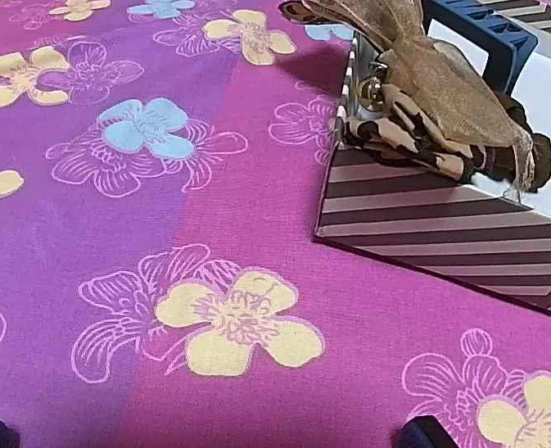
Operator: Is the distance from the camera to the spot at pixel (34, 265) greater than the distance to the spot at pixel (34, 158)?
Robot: No
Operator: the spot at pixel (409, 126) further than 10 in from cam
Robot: No
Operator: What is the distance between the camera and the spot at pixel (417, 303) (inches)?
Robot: 5.8 in
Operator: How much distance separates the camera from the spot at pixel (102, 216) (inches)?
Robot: 6.2 in
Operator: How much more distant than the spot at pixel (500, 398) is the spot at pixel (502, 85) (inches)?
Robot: 2.3 in
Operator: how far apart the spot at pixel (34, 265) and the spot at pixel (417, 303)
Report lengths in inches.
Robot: 4.6 in
